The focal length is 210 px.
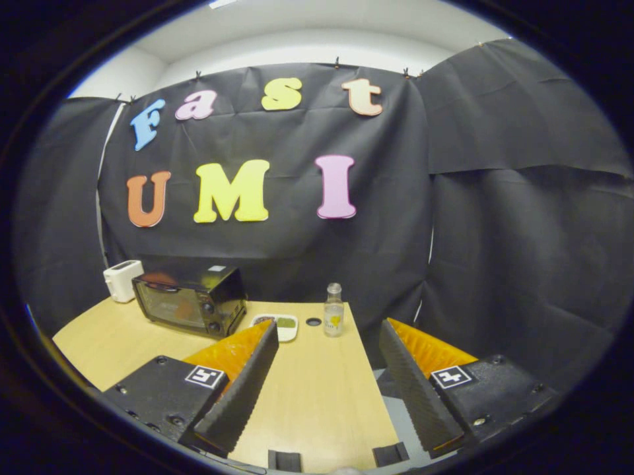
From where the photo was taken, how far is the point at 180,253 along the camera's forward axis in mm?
862

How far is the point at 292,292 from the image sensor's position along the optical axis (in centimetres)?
91.3

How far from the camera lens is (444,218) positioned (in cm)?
76.1

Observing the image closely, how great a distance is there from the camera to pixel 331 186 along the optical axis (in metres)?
0.858

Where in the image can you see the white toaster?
(122, 280)

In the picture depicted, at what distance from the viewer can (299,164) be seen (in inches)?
33.81

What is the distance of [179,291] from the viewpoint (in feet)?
1.635

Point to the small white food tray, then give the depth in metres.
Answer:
(281, 326), 0.629 metres

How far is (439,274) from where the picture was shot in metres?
0.791

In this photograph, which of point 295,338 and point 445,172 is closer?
point 295,338

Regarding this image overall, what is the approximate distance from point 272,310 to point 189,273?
0.345 m

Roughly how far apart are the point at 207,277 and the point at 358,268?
2.022 feet

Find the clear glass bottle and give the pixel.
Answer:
[333,310]

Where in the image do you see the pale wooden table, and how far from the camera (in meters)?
[313,396], 0.335 meters

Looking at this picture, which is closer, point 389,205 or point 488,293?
point 488,293

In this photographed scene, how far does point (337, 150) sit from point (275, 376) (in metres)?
0.951

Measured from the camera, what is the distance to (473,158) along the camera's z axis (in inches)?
21.82

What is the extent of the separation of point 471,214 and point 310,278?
0.723m

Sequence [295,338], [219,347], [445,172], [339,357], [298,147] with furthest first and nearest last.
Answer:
[298,147] → [445,172] → [295,338] → [339,357] → [219,347]

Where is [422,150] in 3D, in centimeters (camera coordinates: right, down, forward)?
(48.4, -47.3, 82.0)

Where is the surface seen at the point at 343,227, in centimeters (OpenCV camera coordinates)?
(11.2, -4.6, 89.0)

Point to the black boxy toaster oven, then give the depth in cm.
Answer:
(189, 299), 50.4 cm
